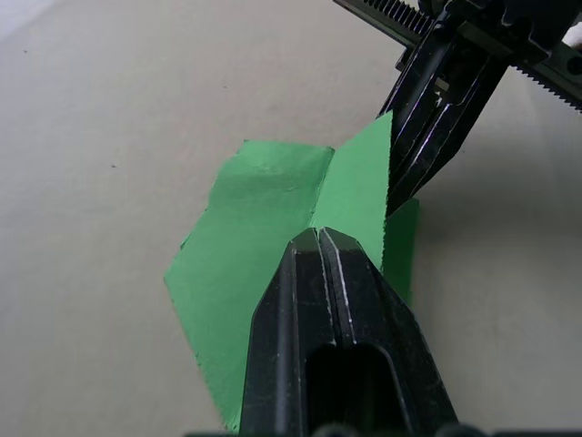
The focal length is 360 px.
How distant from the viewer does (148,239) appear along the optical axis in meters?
0.127

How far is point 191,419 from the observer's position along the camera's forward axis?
0.097m

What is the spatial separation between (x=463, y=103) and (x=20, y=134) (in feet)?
0.558

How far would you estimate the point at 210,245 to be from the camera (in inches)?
5.04

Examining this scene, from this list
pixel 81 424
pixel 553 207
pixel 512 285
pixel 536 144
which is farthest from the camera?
pixel 536 144

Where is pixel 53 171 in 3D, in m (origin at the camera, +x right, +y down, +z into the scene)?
(-0.091, -0.018, 0.136)

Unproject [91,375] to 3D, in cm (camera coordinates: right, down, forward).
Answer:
(-5.6, 4.4, 10.0)

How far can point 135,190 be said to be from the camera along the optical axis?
13.8 centimetres

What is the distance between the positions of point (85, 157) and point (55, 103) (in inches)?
1.37

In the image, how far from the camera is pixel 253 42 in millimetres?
214

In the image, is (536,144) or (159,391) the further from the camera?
(536,144)

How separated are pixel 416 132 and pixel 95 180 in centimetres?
12.1

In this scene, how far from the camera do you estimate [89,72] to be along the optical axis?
171mm

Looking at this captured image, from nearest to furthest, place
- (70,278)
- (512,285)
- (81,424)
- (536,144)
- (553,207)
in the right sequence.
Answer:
(81,424) → (70,278) → (512,285) → (553,207) → (536,144)

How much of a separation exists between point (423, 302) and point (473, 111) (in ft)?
0.233

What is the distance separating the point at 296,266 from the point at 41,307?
0.288ft

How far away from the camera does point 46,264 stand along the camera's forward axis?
0.116 meters

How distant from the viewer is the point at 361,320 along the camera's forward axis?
61mm

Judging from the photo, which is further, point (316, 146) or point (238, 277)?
point (316, 146)

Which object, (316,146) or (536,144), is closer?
(316,146)

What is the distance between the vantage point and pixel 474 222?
0.517 ft

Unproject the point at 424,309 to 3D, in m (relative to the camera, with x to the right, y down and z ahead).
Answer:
(0.049, 0.033, 0.130)

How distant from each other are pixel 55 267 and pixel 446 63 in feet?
0.492
